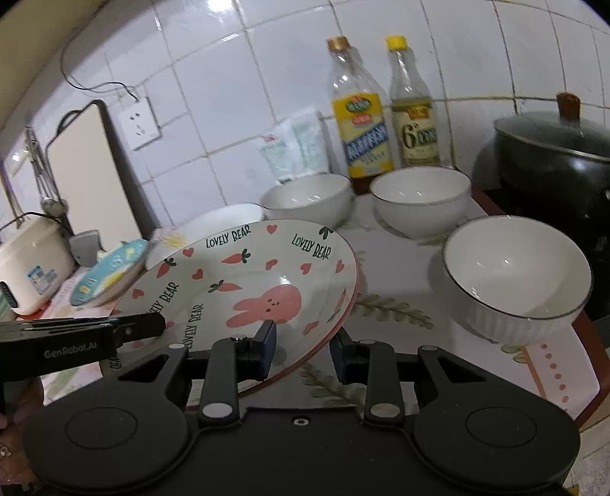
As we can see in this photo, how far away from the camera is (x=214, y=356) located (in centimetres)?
8.4

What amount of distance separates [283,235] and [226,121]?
354 millimetres

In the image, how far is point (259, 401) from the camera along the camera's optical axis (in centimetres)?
19.5

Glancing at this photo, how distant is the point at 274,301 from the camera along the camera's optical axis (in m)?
0.193

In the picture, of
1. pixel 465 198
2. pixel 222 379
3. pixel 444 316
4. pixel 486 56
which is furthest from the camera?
pixel 486 56

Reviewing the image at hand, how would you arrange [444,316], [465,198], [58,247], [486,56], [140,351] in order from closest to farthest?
[140,351], [444,316], [465,198], [486,56], [58,247]

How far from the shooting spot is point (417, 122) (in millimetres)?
368

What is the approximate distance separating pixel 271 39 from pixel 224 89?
125mm

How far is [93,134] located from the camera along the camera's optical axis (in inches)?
18.19

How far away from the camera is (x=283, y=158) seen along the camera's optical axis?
455mm

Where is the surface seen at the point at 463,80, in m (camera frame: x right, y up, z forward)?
(0.286, 0.323, 0.357)

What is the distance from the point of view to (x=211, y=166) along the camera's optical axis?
1.713ft

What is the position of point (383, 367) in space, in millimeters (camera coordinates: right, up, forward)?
(25, -30, 78)

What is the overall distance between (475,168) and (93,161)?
0.815 metres

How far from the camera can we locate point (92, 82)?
41.0 cm

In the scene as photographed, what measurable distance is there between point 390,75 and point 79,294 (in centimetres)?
70.2

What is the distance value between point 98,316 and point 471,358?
0.507 m

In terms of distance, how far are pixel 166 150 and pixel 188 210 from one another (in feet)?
0.468

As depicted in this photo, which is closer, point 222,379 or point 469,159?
point 222,379

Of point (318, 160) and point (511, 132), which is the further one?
point (318, 160)

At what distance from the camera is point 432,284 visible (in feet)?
0.798

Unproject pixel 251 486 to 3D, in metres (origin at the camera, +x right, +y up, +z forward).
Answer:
(-0.008, -0.038, 0.037)
